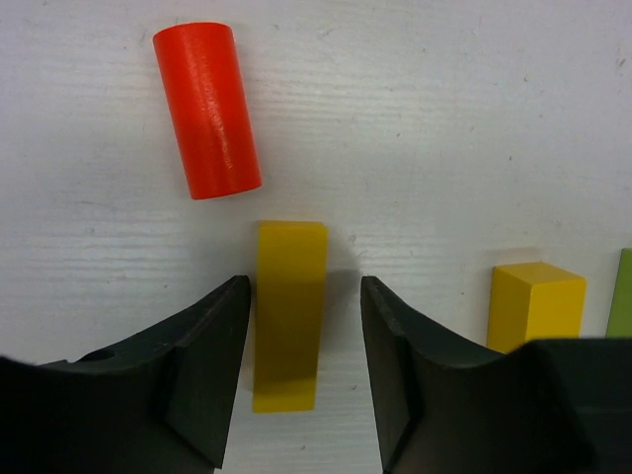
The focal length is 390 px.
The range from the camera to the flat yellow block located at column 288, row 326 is 5.7 inches.
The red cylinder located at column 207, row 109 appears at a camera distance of 4.5 inches.
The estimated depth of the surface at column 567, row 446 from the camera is 1.3 inches.
